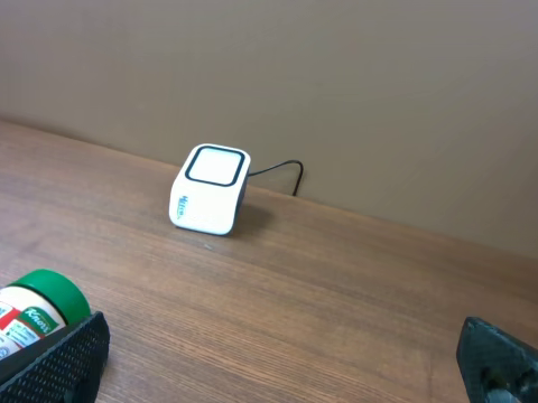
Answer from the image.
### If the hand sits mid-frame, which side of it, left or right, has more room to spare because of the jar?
right

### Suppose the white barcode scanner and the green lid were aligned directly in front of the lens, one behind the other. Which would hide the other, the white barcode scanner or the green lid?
the green lid

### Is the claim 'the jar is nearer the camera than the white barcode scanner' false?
no

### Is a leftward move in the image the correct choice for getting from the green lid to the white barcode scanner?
no

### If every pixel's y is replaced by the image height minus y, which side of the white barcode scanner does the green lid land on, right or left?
left

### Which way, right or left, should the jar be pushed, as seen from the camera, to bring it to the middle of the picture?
right

